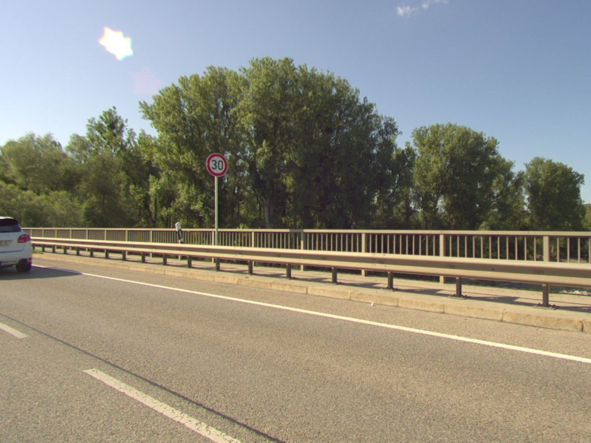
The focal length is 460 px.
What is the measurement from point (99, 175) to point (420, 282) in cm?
6248

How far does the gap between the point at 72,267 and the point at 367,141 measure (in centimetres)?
6706

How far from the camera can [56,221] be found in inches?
1864

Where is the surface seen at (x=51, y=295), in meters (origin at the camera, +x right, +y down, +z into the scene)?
(-5.05, 1.49, 10.06)

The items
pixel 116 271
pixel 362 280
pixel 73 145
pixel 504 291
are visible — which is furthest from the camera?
pixel 73 145

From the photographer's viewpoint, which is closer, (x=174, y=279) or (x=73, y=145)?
(x=174, y=279)

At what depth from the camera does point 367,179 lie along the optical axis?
77887mm

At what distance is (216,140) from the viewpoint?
246ft

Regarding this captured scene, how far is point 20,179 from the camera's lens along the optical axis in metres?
59.1

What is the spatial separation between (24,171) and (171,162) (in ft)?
76.6

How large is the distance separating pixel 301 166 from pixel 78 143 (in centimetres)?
3043

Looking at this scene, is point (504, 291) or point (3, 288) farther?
point (3, 288)

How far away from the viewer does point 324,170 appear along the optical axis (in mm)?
76286

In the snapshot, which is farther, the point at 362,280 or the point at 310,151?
the point at 310,151

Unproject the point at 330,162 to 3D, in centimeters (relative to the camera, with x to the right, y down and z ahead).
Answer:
(594, -956, 7574)

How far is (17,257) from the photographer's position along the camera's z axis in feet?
43.2

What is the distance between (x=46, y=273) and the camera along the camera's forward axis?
14.7 meters

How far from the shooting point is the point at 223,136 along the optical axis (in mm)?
79884

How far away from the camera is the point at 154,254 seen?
13.5 meters

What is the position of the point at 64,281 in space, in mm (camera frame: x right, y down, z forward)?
(-5922, 1503, 12431)

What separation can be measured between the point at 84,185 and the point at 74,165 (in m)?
3.13

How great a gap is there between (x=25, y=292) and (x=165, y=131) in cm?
7058

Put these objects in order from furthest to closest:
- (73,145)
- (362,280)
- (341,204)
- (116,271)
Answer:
(341,204) → (73,145) → (116,271) → (362,280)
